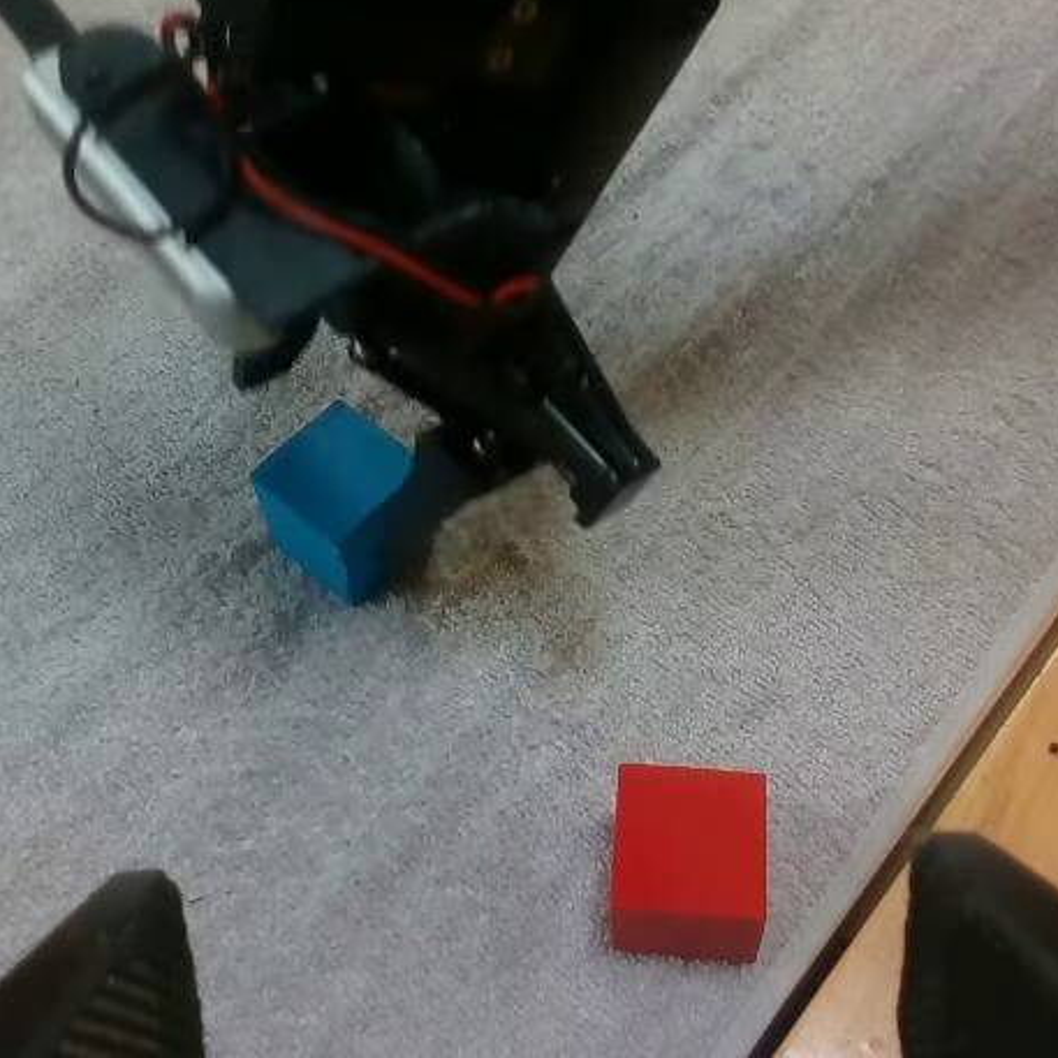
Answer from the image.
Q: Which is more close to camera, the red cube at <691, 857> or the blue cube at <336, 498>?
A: The red cube
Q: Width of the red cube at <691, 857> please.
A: 36 mm
